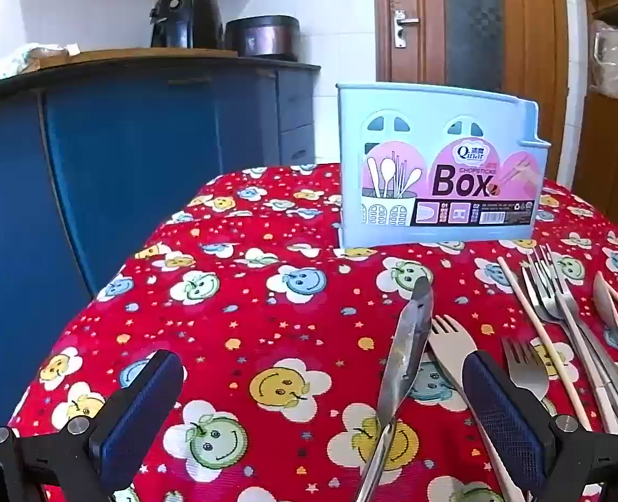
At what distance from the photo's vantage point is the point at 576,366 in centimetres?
13.4

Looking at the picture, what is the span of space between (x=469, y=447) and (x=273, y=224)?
262 millimetres

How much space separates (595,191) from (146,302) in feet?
4.392

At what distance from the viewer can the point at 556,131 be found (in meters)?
1.092

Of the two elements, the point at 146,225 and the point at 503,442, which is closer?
the point at 503,442

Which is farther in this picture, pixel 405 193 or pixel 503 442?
pixel 405 193

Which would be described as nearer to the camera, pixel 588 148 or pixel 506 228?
pixel 506 228

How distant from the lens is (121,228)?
54.9 cm

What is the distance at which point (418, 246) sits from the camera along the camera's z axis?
0.245 m

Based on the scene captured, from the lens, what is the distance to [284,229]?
0.321m

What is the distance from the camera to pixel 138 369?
0.157m

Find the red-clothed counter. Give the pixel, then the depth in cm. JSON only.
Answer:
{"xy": [246, 318], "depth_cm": 19.7}

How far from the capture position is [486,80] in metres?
1.128

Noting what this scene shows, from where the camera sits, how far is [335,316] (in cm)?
20.0

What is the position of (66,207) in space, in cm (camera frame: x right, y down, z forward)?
(-38.8, -7.0, 42.5)

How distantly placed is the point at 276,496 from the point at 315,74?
5.064 feet

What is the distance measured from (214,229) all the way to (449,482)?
291 millimetres

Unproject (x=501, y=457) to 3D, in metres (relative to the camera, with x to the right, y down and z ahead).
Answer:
(0.054, 0.059, 0.069)
